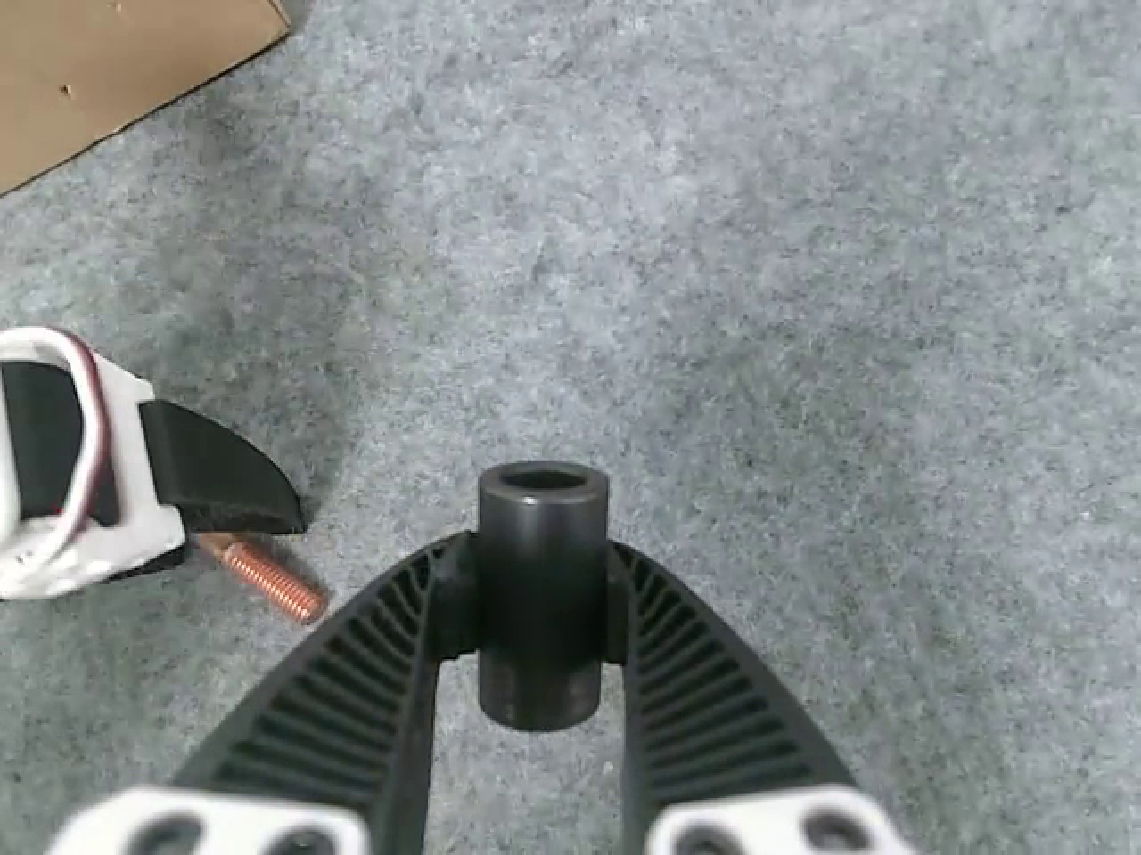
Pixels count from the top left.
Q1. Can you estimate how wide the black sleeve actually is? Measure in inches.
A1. 0.8 in

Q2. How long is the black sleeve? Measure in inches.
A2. 1.6 in

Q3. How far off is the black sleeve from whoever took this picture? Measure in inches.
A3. 4.6 in

